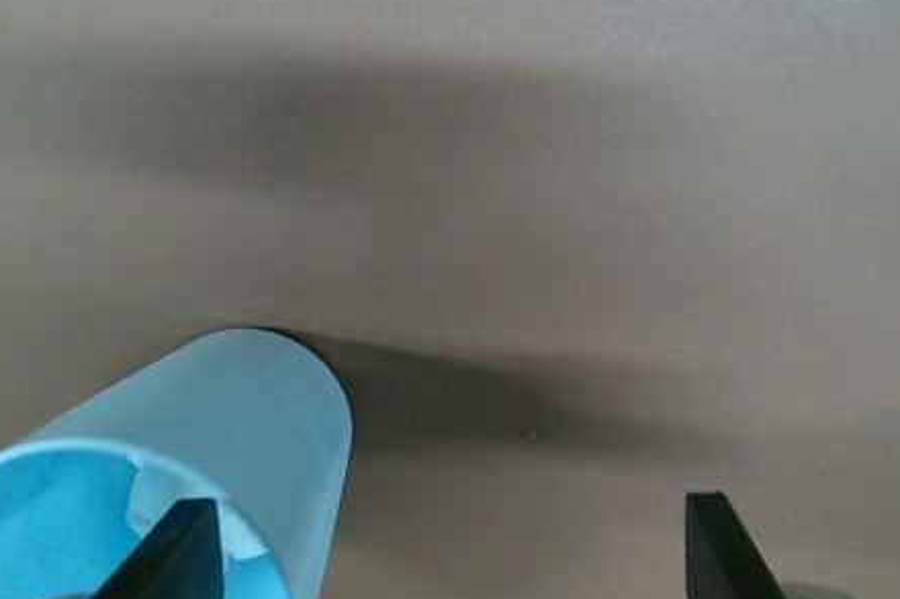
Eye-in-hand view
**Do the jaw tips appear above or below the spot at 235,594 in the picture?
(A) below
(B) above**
(B) above

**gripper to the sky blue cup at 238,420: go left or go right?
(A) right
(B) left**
(B) left

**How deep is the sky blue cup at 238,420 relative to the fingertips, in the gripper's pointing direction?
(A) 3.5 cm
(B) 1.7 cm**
(B) 1.7 cm

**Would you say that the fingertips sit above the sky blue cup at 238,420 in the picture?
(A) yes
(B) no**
(B) no

